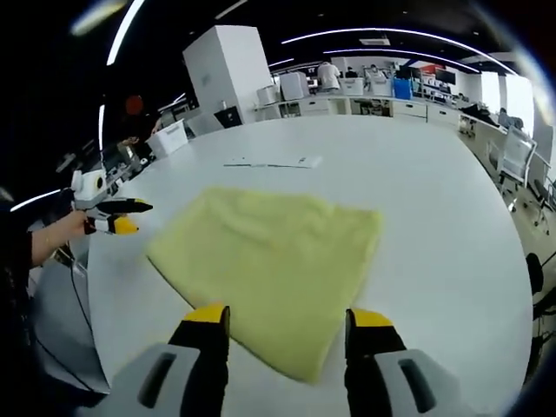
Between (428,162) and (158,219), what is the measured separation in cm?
65.7

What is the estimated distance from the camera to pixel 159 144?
109.5 cm

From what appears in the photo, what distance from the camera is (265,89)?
1.990 meters

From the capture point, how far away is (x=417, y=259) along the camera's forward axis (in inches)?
6.48

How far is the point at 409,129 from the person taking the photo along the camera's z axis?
49.4 centimetres

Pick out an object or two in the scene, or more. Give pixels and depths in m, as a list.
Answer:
- table [434, 226]: 0.188 m
- strip [271, 162]: 0.438 m

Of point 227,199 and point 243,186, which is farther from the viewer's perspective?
point 243,186

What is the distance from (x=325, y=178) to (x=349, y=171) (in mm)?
54

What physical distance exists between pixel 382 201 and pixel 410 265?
115 millimetres

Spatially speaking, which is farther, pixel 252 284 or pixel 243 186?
pixel 243 186

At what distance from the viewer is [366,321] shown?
0.083 meters

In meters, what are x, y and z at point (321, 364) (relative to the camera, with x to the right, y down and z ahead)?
(0.030, 0.117, 0.117)

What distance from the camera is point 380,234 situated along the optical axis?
0.204m

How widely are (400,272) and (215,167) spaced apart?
1.803 feet

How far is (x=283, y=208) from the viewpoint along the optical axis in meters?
0.279

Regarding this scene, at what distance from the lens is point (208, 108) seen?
2.451 m

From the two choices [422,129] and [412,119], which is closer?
[422,129]

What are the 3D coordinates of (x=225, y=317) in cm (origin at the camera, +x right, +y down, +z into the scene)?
(-3.4, 5.3, 8.9)
